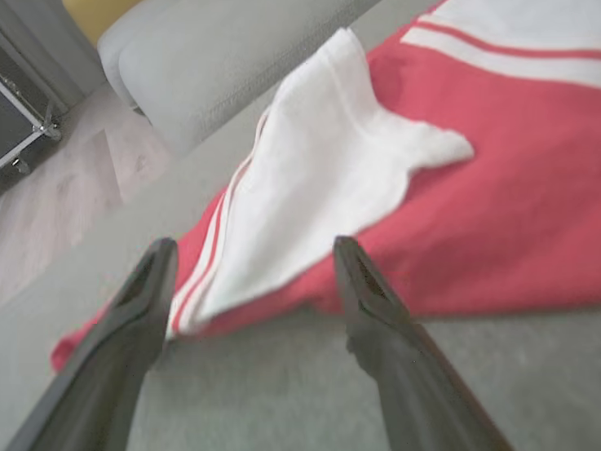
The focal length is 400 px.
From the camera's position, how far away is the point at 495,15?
0.562ft

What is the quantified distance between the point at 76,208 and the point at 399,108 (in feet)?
5.044

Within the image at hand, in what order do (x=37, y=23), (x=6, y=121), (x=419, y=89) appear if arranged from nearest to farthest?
(x=419, y=89)
(x=6, y=121)
(x=37, y=23)

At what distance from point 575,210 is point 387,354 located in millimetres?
86

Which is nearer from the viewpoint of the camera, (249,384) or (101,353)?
(101,353)

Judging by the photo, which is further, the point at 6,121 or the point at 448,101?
the point at 6,121

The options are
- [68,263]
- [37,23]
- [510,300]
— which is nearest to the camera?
[510,300]

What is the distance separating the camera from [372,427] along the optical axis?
0.124 metres

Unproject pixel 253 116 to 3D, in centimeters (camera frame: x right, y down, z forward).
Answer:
(-3.9, -9.1, 32.7)

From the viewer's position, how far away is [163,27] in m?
0.985

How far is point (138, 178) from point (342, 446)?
138.3 centimetres

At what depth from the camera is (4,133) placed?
199.7 cm

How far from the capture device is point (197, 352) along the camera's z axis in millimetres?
170

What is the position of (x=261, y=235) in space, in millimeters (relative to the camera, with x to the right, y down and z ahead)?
(-15, 4, 152)

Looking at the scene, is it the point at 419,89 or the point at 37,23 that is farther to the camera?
the point at 37,23

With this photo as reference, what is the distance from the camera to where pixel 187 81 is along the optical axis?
0.591 meters

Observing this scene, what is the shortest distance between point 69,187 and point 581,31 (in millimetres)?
1852

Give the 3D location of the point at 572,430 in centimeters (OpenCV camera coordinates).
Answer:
(6.8, 5.2, 10.7)

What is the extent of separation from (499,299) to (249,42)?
536 mm

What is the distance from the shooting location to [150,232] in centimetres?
26.2

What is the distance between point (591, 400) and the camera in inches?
4.30

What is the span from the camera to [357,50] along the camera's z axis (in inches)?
7.40

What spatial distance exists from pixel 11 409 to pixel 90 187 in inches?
58.57
